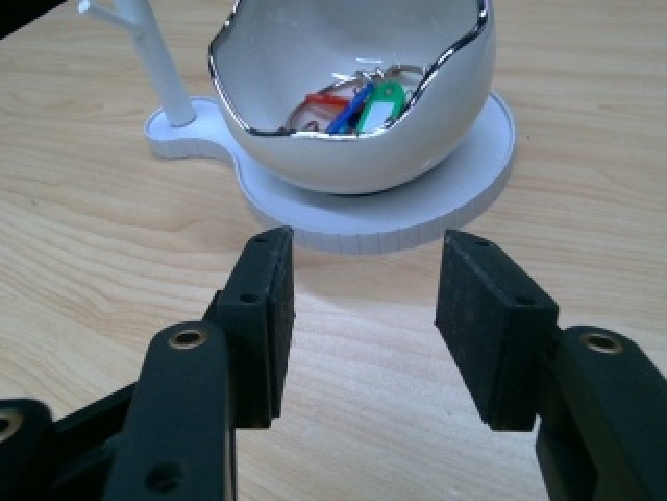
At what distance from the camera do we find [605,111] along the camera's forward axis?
274mm

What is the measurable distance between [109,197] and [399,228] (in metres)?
0.205

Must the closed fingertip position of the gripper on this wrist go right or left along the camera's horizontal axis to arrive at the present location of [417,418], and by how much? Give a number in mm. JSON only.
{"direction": "right", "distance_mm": 25}

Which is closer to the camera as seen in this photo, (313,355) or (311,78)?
(313,355)

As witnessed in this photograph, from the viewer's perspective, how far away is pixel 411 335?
0.200 meters

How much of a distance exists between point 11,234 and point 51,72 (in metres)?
0.261

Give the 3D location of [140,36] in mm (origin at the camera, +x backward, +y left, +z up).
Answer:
(-276, 119, 132)

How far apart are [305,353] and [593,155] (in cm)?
19.2

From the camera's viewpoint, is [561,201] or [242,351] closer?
[242,351]

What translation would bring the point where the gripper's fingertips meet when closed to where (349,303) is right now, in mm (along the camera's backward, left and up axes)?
(-104, 1, -19)

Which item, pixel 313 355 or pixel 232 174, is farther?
pixel 232 174

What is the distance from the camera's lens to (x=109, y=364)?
21.8 cm

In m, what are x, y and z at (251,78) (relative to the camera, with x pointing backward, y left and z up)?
(-0.253, 0.046, 0.096)

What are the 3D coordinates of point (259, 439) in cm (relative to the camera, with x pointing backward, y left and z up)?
(-18.2, 3.0, -7.6)

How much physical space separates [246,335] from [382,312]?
141 mm

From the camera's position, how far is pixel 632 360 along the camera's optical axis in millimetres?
64

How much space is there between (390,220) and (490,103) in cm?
11.2

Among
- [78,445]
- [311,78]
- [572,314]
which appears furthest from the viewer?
[311,78]

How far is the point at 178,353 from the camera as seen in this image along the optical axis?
6.6cm

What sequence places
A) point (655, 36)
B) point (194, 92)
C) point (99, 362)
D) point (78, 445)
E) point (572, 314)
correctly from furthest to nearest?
1. point (194, 92)
2. point (655, 36)
3. point (99, 362)
4. point (572, 314)
5. point (78, 445)

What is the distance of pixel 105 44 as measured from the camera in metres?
0.493

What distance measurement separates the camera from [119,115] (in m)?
0.380

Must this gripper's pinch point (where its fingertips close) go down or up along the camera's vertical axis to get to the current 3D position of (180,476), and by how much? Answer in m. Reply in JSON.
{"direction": "down", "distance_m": 0.018}

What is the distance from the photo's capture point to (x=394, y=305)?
21.1 cm

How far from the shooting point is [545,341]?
0.241 ft

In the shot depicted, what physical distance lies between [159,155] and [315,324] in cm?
19.6

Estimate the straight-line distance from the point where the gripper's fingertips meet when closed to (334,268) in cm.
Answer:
11.9
